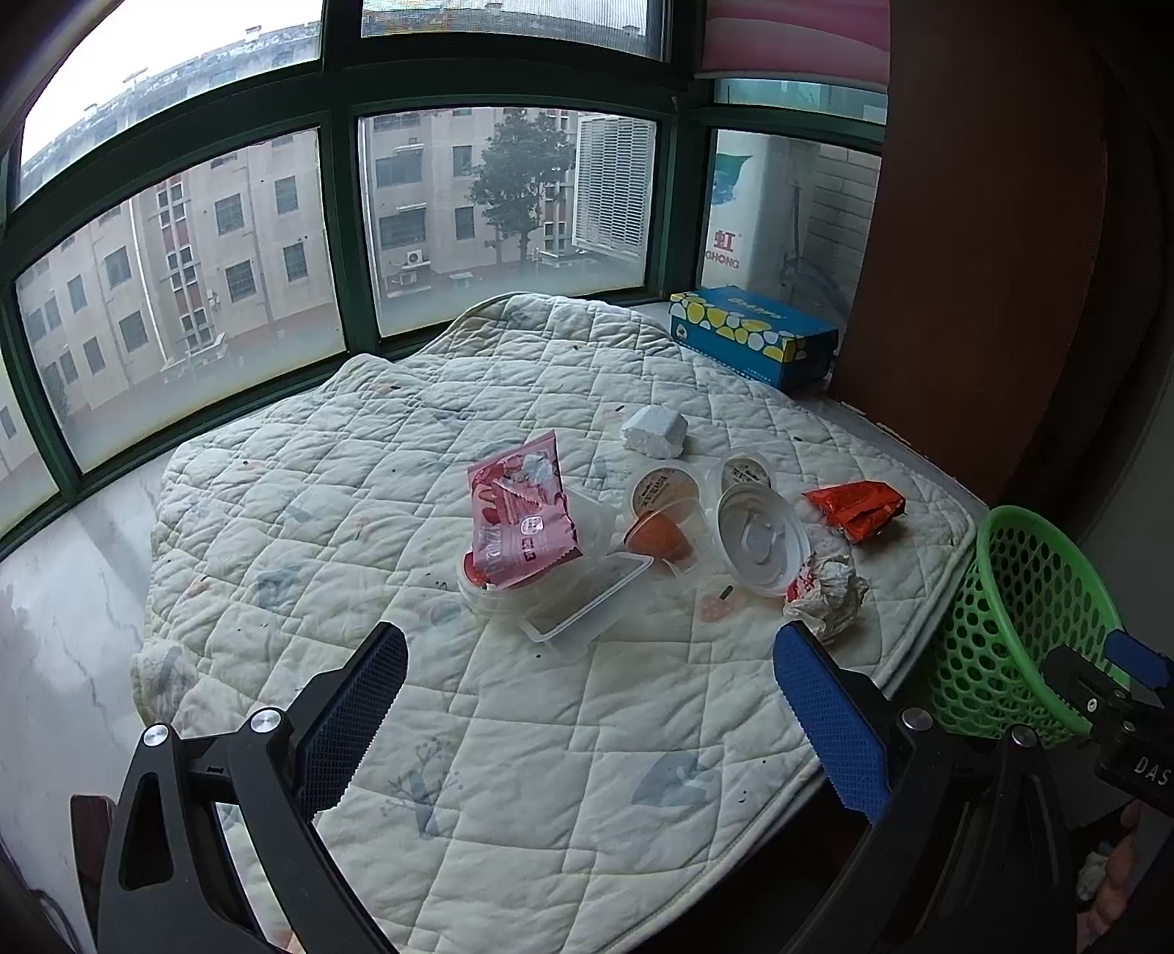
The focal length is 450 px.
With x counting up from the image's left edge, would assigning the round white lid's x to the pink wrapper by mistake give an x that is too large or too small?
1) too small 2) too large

2)

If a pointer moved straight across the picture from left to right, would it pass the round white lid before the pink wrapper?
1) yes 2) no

2)

